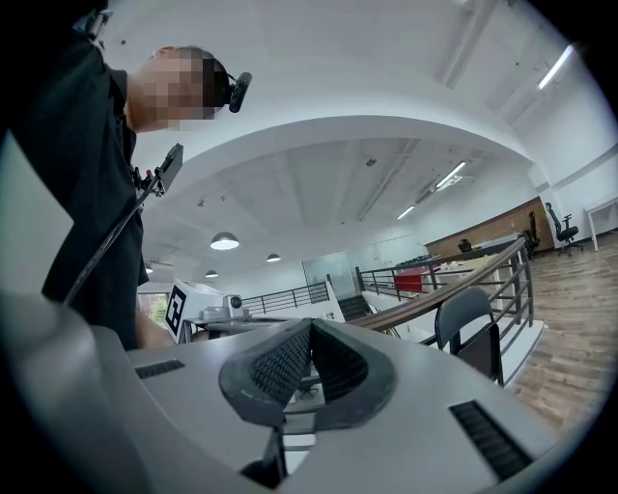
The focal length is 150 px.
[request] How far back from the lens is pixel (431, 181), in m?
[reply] 3.819 m.
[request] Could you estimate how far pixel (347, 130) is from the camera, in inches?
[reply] 34.6 in.
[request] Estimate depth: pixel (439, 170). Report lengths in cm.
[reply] 323.7 cm.
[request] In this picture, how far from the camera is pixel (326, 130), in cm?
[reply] 86.3 cm.
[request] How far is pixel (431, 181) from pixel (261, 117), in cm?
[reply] 543.0 cm.
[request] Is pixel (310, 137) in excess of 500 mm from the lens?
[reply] Yes.
